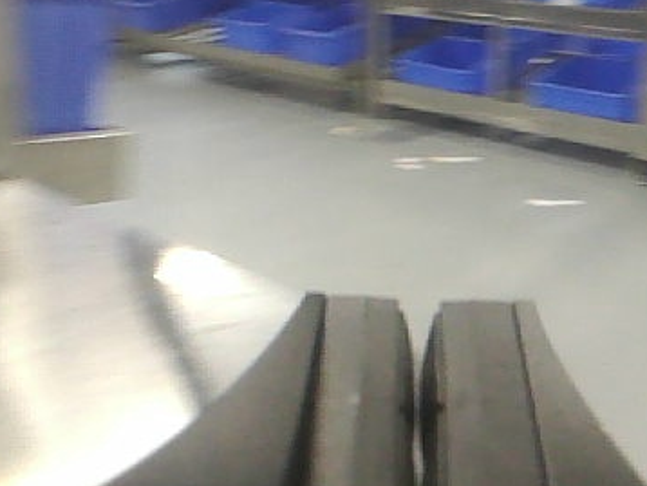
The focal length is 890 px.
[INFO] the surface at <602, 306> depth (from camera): 205.0 centimetres
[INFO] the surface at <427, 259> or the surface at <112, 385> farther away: The surface at <427, 259>
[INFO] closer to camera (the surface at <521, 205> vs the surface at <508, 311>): The surface at <508, 311>
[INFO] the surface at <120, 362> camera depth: 47.4 centimetres
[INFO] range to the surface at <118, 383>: 45.6 centimetres
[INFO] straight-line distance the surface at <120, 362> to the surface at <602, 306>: 174.5 centimetres
